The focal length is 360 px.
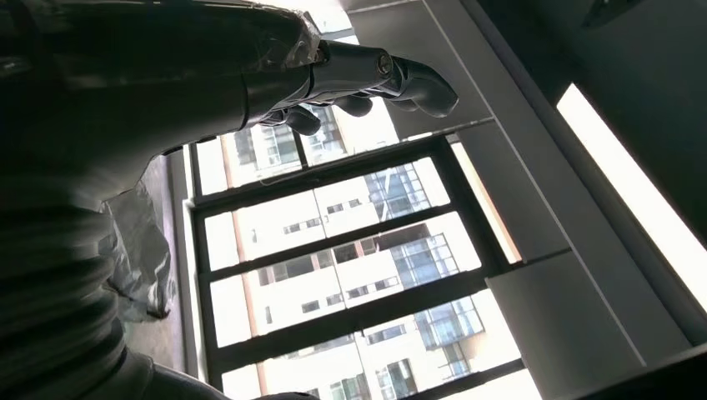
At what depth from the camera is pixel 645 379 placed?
29.7 cm
